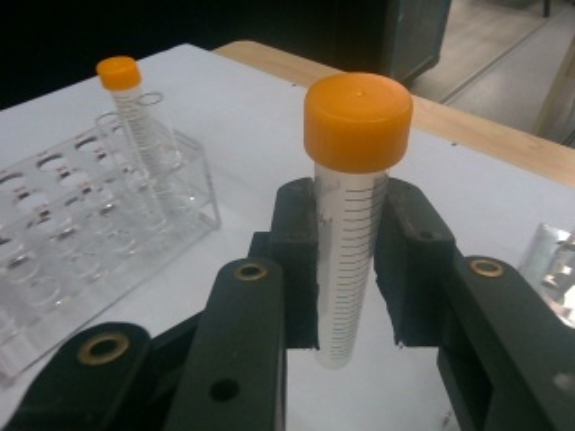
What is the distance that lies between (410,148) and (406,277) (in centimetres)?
30.7

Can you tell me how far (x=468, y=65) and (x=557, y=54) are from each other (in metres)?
0.635

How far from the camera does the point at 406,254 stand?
75 millimetres

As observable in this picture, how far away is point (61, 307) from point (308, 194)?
211 millimetres

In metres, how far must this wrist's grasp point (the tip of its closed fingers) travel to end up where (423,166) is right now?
0.256

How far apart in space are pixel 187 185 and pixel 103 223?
0.055 m

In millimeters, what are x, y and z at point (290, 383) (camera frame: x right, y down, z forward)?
(2, 90, 210)

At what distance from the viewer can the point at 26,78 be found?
0.671m

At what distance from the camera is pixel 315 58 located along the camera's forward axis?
55.36 inches

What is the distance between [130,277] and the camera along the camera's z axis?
0.257m

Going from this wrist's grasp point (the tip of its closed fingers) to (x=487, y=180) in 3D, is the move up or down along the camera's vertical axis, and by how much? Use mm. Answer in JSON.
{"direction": "up", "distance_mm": 37}

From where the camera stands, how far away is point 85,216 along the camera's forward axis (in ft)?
0.694

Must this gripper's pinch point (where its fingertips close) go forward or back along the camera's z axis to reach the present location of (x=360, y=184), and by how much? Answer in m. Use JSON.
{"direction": "back", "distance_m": 0.036}

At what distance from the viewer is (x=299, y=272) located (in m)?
0.079

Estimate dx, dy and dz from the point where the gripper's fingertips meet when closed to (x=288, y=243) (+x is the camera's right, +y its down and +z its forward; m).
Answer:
(-0.017, -0.001, -0.034)

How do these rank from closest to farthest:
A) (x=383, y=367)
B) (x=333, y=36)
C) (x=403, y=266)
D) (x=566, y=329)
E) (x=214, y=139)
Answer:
(x=566, y=329), (x=403, y=266), (x=383, y=367), (x=214, y=139), (x=333, y=36)

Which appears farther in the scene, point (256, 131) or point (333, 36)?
point (333, 36)

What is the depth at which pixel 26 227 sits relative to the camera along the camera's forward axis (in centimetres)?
20.8

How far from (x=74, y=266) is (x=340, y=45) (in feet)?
4.480

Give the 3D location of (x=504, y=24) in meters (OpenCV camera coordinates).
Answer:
(1.484, -1.314, 2.551)

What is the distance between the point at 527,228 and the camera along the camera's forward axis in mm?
281

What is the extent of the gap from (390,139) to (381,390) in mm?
177

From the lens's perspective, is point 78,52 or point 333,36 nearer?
point 78,52

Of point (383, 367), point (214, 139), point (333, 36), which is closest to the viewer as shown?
point (383, 367)

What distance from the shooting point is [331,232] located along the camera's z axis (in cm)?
8.8

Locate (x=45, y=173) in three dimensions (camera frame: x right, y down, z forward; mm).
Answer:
(-141, -25, 238)

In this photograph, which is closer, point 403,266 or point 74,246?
point 403,266
